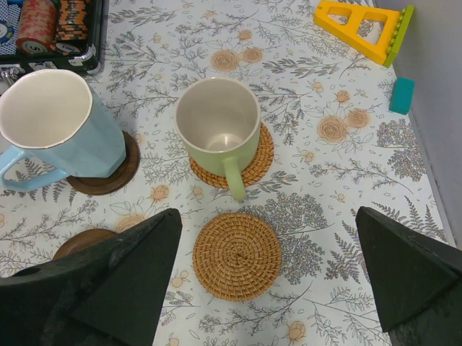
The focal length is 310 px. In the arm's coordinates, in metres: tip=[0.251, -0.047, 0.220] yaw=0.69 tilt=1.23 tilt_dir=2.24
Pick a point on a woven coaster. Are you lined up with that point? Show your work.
Woven coaster: at (238, 250)
Going straight down, the gripper lands at: (263, 258)
Gap right in the picture ≈ -0.029 m
Gap up in the picture ≈ 0.009 m
Picture right, in the arm's axes = (cos(yaw), sin(yaw)) = (cos(0.69), sin(0.69)) = (0.771, 0.637)
Picture up, in the arm's axes = (-sin(yaw), cos(yaw)) = (-0.637, 0.771)
Move = gap right · picture right + gap up · picture up = -0.029 · (0.771, 0.637) + 0.009 · (-0.637, 0.771) = (-0.028, -0.012) m
Goal = tip + move = (0.251, -0.047) + (-0.028, -0.012) = (0.223, -0.059) m
Distance to move = √((-0.028)² + (-0.012)²) = 0.030 m
Lined up (within 0.02 m)? 0.030 ≥ 0.02, so no
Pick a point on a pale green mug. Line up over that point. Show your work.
Pale green mug: at (216, 108)
Going straight down, the gripper lands at: (263, 258)
Gap right in the picture ≈ -0.051 m
Gap up in the picture ≈ 0.150 m
Picture right, in the arm's axes = (cos(yaw), sin(yaw)) = (cos(0.69), sin(0.69)) = (0.771, 0.637)
Picture up, in the arm's axes = (-sin(yaw), cos(yaw)) = (-0.637, 0.771)
Move = gap right · picture right + gap up · picture up = -0.051 · (0.771, 0.637) + 0.150 · (-0.637, 0.771) = (-0.135, 0.083) m
Goal = tip + move = (0.251, -0.047) + (-0.135, 0.083) = (0.116, 0.036) m
Distance to move = √((-0.135)² + 0.083²) = 0.158 m
Lined up before the move (within 0.02 m)? 0.158 ≥ 0.02, so no
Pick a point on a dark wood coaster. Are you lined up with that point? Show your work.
Dark wood coaster: at (95, 187)
Going straight down, the gripper lands at: (263, 258)
Gap right in the picture ≈ -0.200 m
Gap up in the picture ≈ 0.082 m
Picture right, in the arm's axes = (cos(yaw), sin(yaw)) = (cos(0.69), sin(0.69)) = (0.771, 0.637)
Picture up, in the arm's axes = (-sin(yaw), cos(yaw)) = (-0.637, 0.771)
Move = gap right · picture right + gap up · picture up = -0.200 · (0.771, 0.637) + 0.082 · (-0.637, 0.771) = (-0.206, -0.064) m
Goal = tip + move = (0.251, -0.047) + (-0.206, -0.064) = (0.045, -0.111) m
Distance to move = √((-0.206)² + (-0.064)²) = 0.216 m
Lined up (within 0.02 m)? 0.216 ≥ 0.02, so no
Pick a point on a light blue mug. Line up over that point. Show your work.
Light blue mug: at (59, 127)
Going straight down, the gripper lands at: (263, 258)
Gap right in the picture ≈ -0.205 m
Gap up in the picture ≈ 0.118 m
Picture right, in the arm's axes = (cos(yaw), sin(yaw)) = (cos(0.69), sin(0.69)) = (0.771, 0.637)
Picture up, in the arm's axes = (-sin(yaw), cos(yaw)) = (-0.637, 0.771)
Move = gap right · picture right + gap up · picture up = -0.205 · (0.771, 0.637) + 0.118 · (-0.637, 0.771) = (-0.233, -0.040) m
Goal = tip + move = (0.251, -0.047) + (-0.233, -0.040) = (0.018, -0.087) m
Distance to move = √((-0.233)² + (-0.040)²) = 0.236 m
Lined up before the move (within 0.02 m)? 0.236 ≥ 0.02, so no
